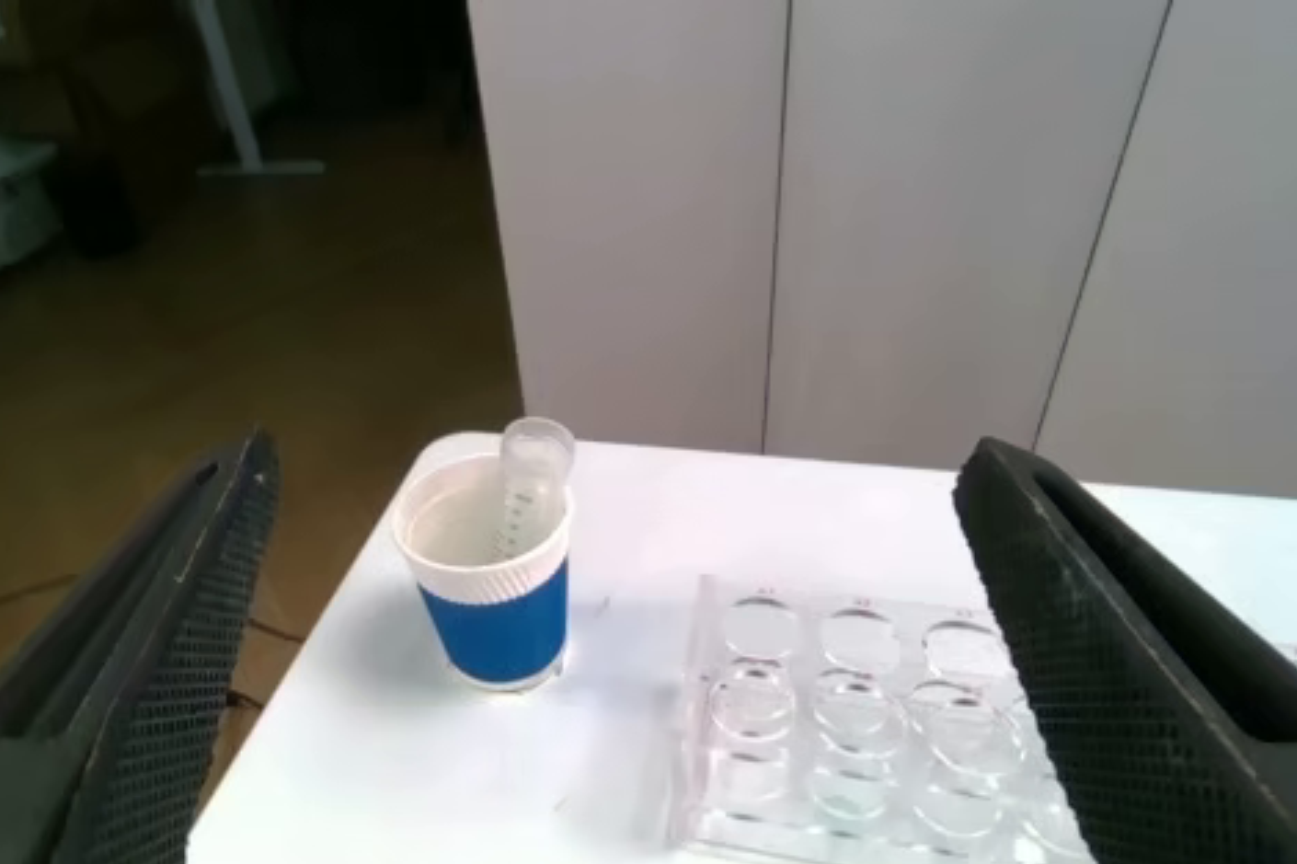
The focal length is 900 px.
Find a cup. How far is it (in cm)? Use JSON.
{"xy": [498, 597], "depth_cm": 37.1}
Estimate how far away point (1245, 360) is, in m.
1.034
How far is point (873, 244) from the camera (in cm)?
122.7
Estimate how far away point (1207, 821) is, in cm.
7.2
